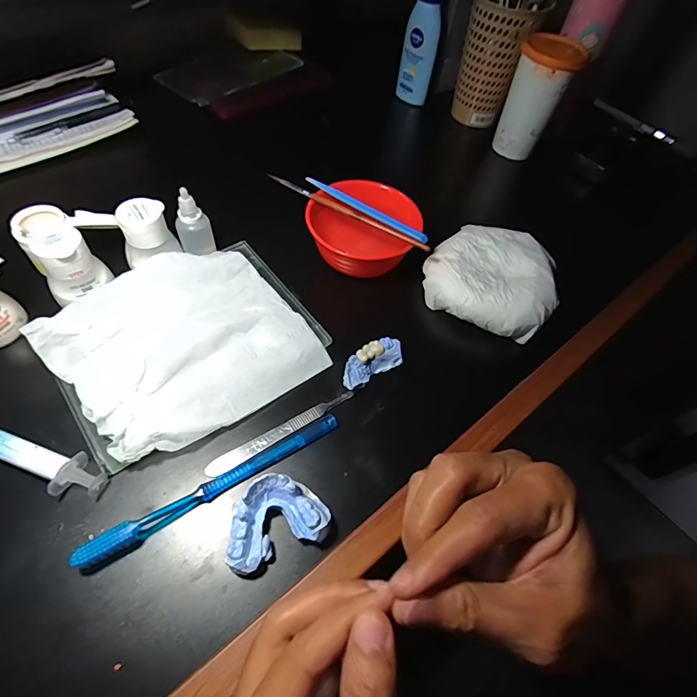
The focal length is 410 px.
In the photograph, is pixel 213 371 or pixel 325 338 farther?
pixel 325 338

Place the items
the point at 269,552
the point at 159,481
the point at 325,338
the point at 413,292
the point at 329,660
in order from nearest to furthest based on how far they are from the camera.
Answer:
the point at 329,660 → the point at 269,552 → the point at 159,481 → the point at 325,338 → the point at 413,292

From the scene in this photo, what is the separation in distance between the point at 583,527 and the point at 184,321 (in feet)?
1.028

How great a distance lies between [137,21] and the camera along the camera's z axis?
1.835ft

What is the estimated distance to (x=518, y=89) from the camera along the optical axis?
1.658 feet

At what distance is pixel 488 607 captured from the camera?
170 mm

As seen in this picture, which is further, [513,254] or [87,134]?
[87,134]

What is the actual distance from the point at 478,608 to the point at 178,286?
32.6 cm

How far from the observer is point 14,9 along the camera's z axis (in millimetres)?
505

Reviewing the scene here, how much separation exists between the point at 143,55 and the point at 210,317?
457mm

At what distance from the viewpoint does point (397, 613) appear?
6.62 inches

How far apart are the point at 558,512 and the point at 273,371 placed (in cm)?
22.7

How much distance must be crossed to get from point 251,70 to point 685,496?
1257 mm

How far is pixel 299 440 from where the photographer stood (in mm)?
320

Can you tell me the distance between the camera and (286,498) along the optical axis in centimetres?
28.2

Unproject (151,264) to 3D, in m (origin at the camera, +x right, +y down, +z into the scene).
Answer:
(-0.176, -0.075, 0.368)

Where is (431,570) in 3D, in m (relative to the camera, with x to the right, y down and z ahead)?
(0.034, 0.091, 0.168)

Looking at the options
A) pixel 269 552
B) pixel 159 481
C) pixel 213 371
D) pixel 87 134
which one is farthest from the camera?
pixel 87 134

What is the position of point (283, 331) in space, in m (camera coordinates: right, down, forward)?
(-0.056, -0.015, 0.356)

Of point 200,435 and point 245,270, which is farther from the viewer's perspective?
point 245,270

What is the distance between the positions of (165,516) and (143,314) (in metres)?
0.165

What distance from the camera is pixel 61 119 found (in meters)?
0.480

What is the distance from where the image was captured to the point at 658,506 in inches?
41.64
